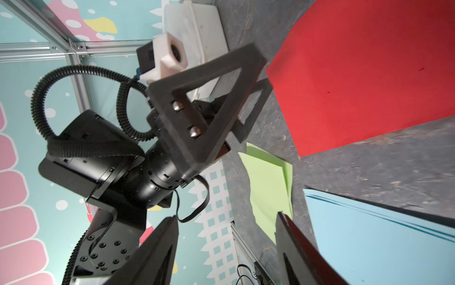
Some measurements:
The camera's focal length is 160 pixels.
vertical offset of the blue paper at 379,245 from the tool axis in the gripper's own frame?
Down: 8.1 centimeters.

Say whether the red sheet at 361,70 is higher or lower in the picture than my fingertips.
Higher.

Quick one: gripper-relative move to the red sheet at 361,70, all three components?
Right: 13.0 centimeters, up: 7.4 centimeters, forward: 10.1 centimeters.

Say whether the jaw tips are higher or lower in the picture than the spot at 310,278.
Higher.

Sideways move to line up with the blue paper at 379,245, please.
Right: 16.3 centimeters.

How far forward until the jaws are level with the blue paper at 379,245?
4.1 centimeters.

